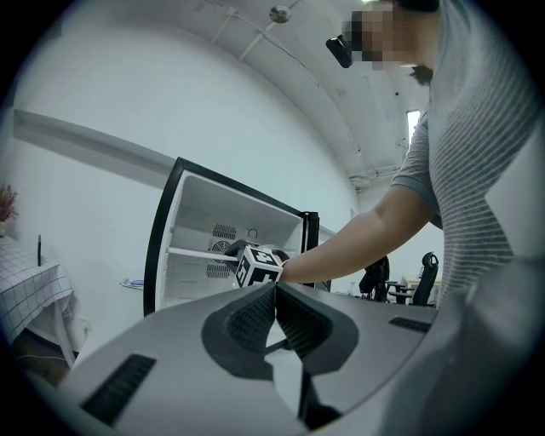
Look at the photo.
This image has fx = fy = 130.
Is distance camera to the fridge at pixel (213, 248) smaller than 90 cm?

yep

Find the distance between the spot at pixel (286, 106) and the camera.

136.2 cm

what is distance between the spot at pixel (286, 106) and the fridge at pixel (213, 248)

187.1 cm

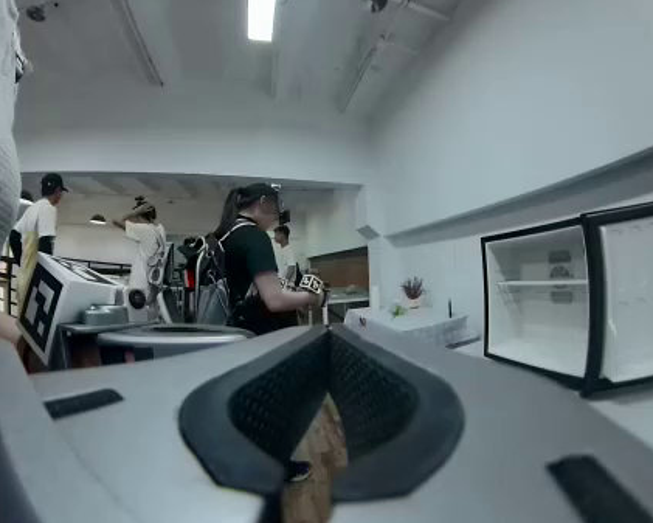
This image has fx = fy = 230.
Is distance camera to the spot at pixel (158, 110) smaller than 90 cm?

nope

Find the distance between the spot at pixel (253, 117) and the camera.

232.6 cm

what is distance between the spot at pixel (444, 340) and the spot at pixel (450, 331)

7.8 cm

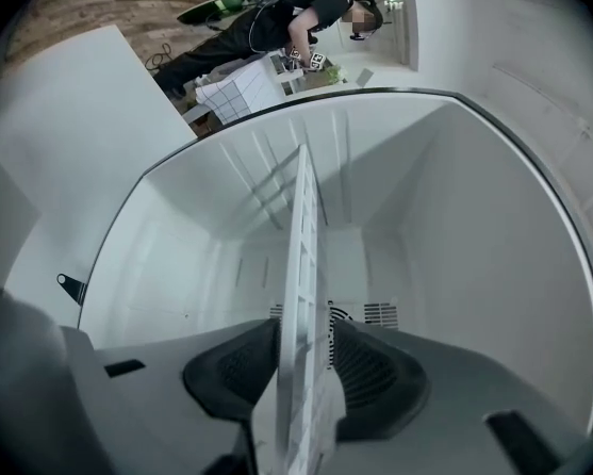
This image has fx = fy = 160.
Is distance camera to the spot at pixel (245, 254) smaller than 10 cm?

nope

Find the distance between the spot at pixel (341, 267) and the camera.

23.6 cm

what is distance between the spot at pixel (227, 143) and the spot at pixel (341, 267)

22.2 cm

